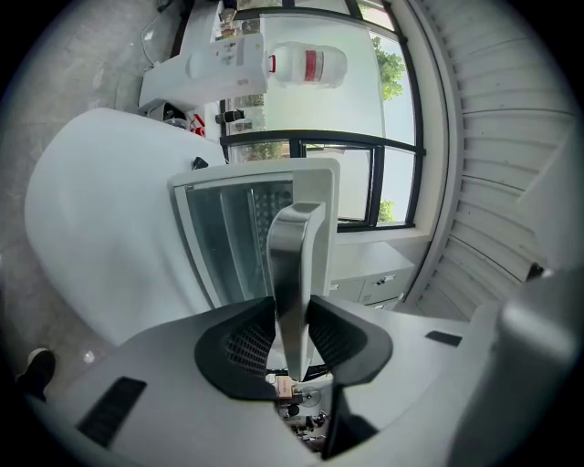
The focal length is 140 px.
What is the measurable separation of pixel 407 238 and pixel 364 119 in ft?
4.401

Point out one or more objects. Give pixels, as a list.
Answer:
- metal door handle [294, 256]

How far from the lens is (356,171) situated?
1343 millimetres

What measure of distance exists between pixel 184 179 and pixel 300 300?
0.736 feet

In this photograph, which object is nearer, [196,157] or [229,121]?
[196,157]

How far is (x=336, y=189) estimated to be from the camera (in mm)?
175

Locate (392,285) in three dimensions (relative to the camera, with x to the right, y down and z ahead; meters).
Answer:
(0.768, 0.422, 0.861)

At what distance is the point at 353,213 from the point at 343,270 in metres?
0.876

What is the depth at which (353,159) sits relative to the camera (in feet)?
4.279

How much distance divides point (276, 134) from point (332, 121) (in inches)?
22.61

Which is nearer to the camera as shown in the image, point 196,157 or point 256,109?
point 196,157

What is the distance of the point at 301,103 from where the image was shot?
3.366ft

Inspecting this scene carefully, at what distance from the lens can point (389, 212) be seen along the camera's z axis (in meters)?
1.503

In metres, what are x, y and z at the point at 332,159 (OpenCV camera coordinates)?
(0.053, -0.091, 0.161)

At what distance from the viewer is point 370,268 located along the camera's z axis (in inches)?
33.43

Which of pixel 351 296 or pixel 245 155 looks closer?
pixel 351 296

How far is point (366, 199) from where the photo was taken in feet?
4.703

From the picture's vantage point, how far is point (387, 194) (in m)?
1.422
